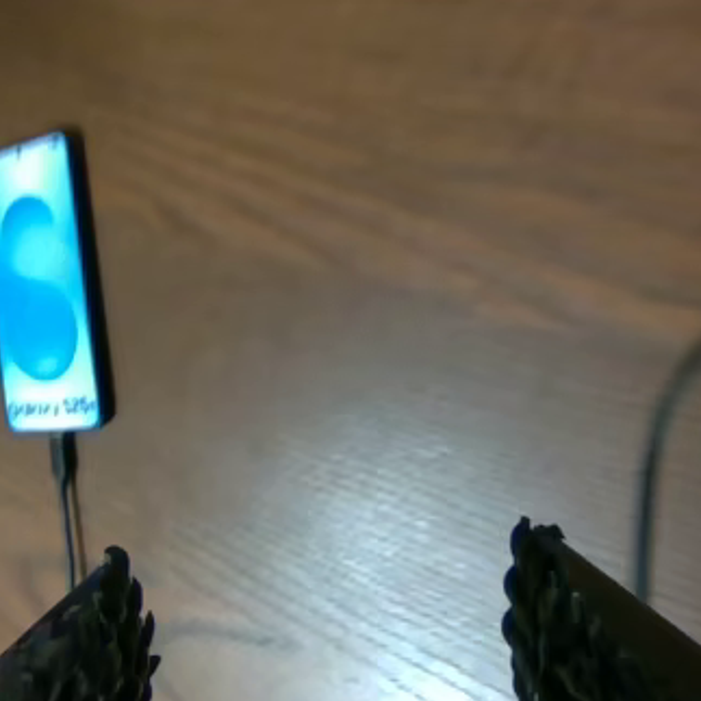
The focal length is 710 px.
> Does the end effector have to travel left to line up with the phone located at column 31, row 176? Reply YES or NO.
YES.
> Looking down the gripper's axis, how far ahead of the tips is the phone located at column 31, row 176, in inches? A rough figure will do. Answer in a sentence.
Projected onto the approach axis, the distance from the fingertips to the phone located at column 31, row 176 comes to 12 in.
